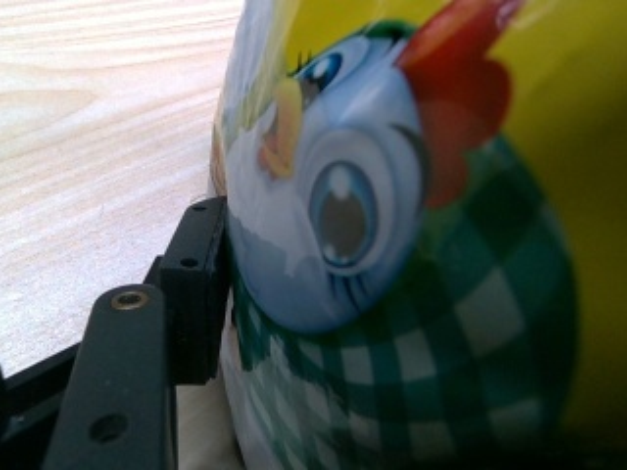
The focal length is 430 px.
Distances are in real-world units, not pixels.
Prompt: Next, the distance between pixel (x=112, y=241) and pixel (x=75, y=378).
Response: 7 cm

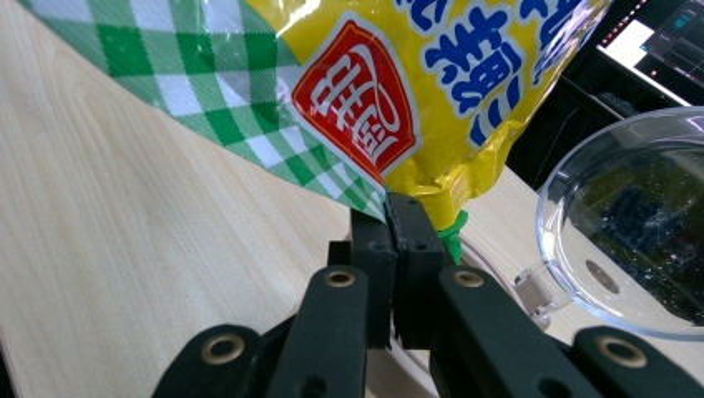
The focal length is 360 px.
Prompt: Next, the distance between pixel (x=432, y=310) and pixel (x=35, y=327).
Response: 16 cm

